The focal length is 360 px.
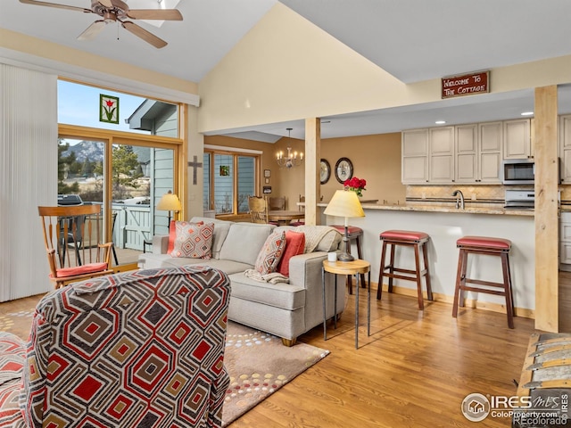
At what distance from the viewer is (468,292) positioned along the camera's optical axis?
398 centimetres

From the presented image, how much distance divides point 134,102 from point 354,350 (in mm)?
4676

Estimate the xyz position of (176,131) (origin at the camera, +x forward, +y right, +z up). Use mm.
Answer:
(5996, -1822, 1376)

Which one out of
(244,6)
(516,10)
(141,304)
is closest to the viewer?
(141,304)

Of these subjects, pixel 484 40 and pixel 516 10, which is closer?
pixel 516 10

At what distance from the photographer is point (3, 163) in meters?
3.97

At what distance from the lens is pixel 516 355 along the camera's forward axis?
2.78 m

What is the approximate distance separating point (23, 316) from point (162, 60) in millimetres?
3829

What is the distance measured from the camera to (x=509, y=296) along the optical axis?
11.1 feet

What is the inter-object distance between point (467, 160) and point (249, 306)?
17.0 ft

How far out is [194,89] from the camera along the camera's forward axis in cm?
612

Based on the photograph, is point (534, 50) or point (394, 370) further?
point (534, 50)

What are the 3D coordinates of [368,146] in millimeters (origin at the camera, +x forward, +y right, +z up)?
(8070, 1872, 1512)

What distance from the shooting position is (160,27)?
473 cm

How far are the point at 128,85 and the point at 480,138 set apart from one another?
579 centimetres

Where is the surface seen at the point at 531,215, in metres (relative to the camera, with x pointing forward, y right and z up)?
(3.49, 2.39, -0.01)

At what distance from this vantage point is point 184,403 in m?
1.10

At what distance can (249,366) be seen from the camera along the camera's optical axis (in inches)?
100

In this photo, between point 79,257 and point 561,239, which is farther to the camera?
point 561,239

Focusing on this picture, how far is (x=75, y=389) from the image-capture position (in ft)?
2.82

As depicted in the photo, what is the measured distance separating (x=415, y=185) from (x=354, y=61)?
3.56 meters

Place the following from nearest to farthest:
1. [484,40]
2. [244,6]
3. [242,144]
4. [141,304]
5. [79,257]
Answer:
[141,304] < [484,40] < [79,257] < [244,6] < [242,144]

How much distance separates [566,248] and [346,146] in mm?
4587
